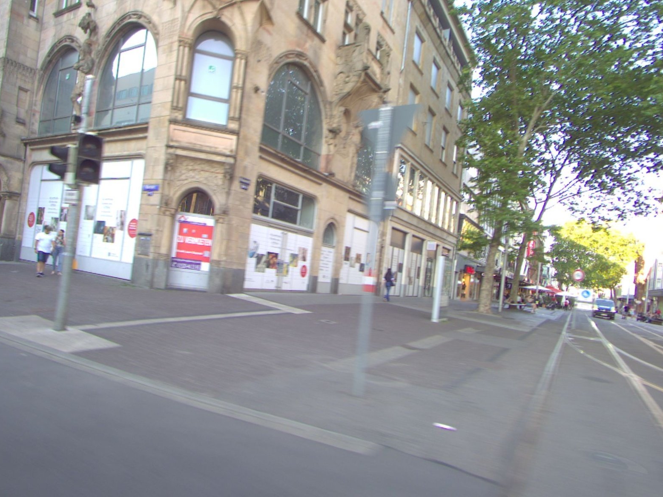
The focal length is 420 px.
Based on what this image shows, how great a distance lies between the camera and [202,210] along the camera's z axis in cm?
2716

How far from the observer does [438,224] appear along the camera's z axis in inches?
1323

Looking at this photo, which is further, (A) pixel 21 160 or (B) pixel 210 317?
(A) pixel 21 160

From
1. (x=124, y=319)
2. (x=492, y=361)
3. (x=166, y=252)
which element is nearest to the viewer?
(x=124, y=319)

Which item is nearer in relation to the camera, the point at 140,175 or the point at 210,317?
the point at 210,317

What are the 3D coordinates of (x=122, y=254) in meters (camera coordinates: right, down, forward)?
(-7.30, 0.18, 14.21)

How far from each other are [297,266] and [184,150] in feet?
22.7

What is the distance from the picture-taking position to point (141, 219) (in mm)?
13124

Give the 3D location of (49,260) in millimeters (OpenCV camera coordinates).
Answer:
(-9523, 373, 13563)

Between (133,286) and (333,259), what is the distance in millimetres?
9635

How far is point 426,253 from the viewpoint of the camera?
3201cm

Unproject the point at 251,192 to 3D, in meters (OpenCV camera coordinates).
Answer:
(-2.73, -1.83, 14.09)

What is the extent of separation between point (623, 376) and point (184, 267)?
12.2 m

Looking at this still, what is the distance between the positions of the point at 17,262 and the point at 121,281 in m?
7.61

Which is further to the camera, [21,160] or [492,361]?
[21,160]

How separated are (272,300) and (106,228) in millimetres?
6622

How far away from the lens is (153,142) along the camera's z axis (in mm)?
13220

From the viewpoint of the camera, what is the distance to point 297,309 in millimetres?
13429

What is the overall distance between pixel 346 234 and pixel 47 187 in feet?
44.5

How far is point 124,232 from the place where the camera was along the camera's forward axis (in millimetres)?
14256

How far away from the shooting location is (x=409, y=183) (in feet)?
90.3

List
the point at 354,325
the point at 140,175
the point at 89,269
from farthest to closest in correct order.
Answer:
1. the point at 89,269
2. the point at 140,175
3. the point at 354,325

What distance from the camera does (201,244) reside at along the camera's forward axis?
13.8 metres
